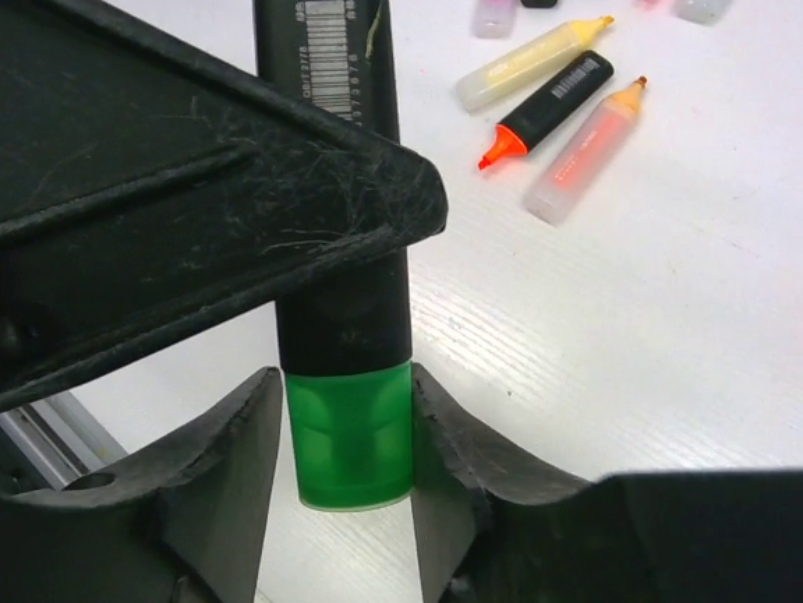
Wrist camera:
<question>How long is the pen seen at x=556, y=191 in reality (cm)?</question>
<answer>10.2 cm</answer>
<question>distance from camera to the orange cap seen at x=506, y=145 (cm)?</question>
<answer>33.3 cm</answer>
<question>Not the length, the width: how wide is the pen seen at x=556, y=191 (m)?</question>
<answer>0.025 m</answer>
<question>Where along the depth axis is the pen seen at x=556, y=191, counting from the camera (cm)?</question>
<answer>31.6 cm</answer>
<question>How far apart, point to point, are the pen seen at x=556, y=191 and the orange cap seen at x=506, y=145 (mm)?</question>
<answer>43 mm</answer>
